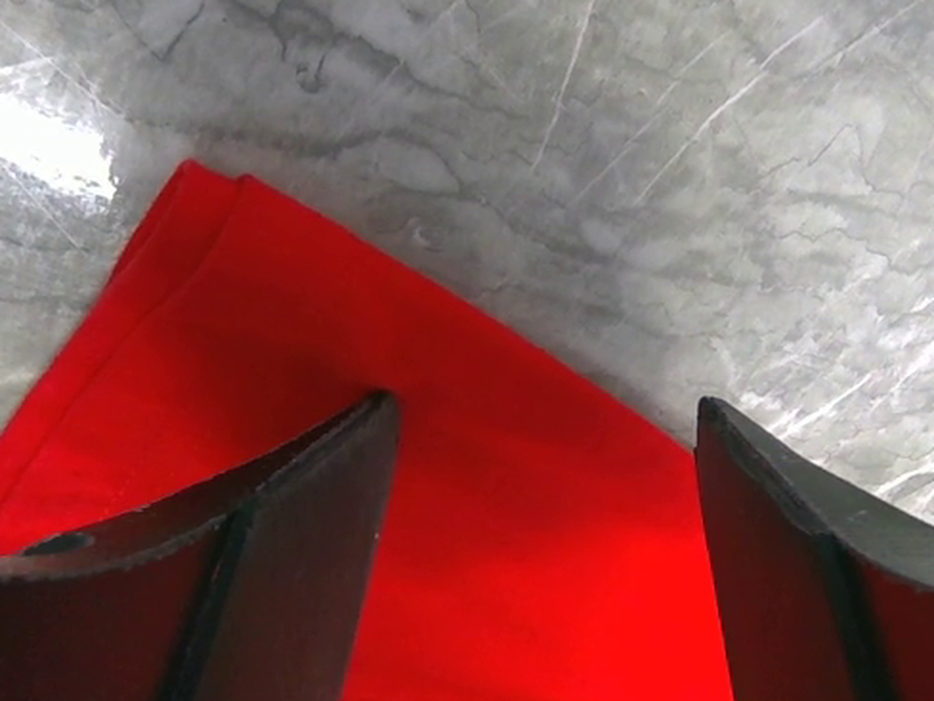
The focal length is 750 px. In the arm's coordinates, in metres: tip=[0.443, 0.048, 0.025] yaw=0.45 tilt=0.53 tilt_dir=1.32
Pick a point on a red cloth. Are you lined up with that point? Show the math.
Red cloth: pixel (541, 640)
Where the gripper would land: (523, 381)
Error right in the picture ≈ 0.004 m
Error up in the picture ≈ -0.084 m
Picture right, in the arm's axes = (cos(yaw), sin(yaw)) = (cos(0.45), sin(0.45)) = (0.900, 0.435)
Picture up, in the arm's axes = (-sin(yaw), cos(yaw)) = (-0.435, 0.900)
Move = error right × picture right + error up × picture up = 0.004 × (0.900, 0.435) + (-0.084) × (-0.435, 0.900) = (0.040, -0.074) m
Target = tip + move = (0.443, 0.048) + (0.040, -0.074) = (0.483, -0.026) m
Distance to move = √(0.040² + (-0.074)²) = 0.084 m
Lined up (within 0.02 m)? 0.084 ≥ 0.02, so no
